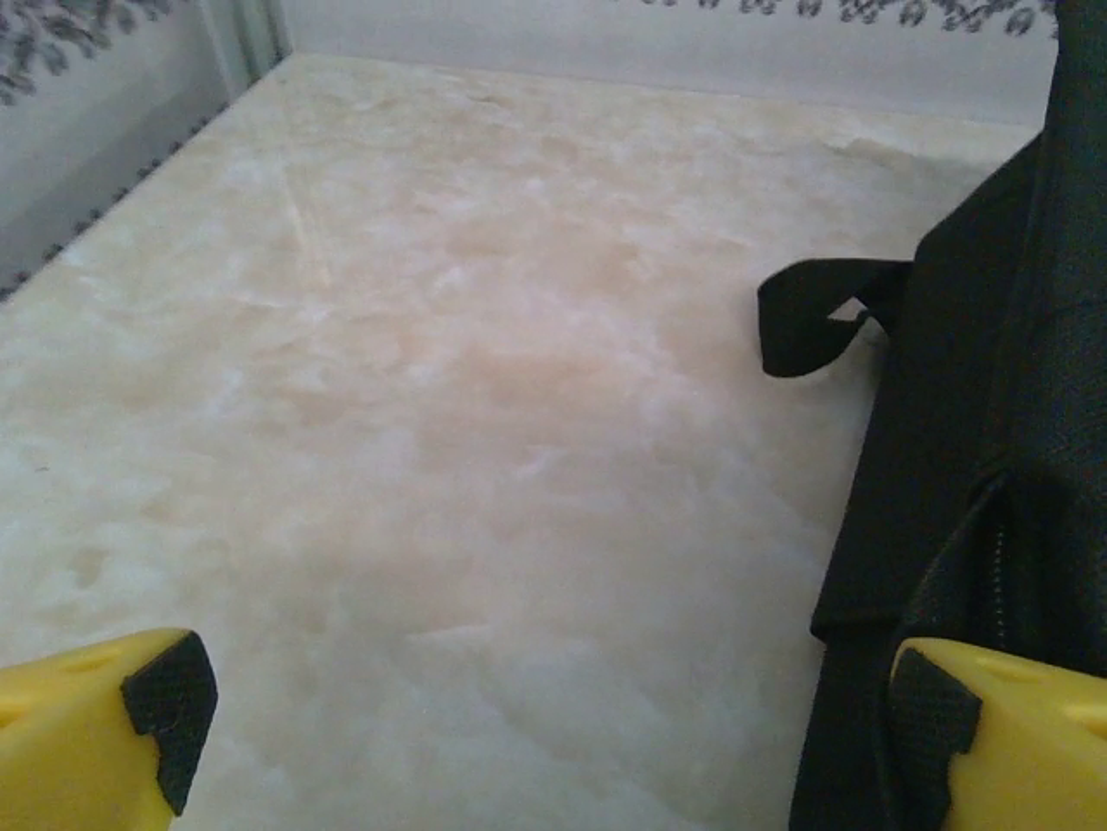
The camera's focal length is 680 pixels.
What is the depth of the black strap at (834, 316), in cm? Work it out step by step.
Physical size ≈ 3.8 cm
Edges: (834, 260), (834, 359)
Apparent size = 359 - 260 = 99 px
Distance from the camera = focal length × physical size / apparent size = 680 × 3.8 / 99 = 26.1 cm
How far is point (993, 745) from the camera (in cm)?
7.4
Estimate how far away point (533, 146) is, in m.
0.369
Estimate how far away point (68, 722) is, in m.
0.068
